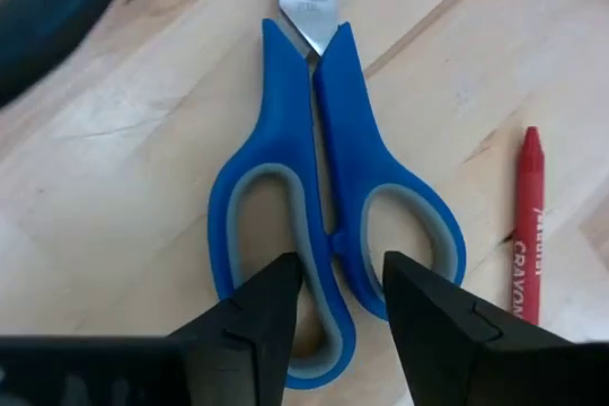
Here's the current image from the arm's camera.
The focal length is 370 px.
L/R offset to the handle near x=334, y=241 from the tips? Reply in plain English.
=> The off-center distance of the handle near x=334, y=241 from the gripper centerline is 0.3 centimetres left.
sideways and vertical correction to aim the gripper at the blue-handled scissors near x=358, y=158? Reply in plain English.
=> The alignment correction needed for the blue-handled scissors near x=358, y=158 in the end effector's frame is 0.3 centimetres right and 3.4 centimetres up.
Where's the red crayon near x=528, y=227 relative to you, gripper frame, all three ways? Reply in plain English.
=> The arm brings its fingertips to the red crayon near x=528, y=227 by translating the gripper 5.9 centimetres right, 1.1 centimetres up and 0.8 centimetres forward.
